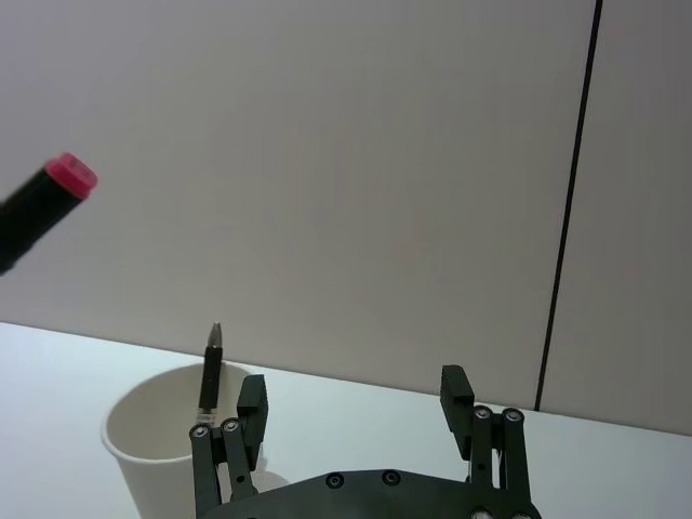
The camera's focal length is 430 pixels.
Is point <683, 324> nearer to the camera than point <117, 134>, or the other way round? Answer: point <683, 324>
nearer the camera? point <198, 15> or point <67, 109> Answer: point <198, 15>
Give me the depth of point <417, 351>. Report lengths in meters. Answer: 0.405
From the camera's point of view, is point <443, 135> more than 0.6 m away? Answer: no
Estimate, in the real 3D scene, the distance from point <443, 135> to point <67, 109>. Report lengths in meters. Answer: 0.382
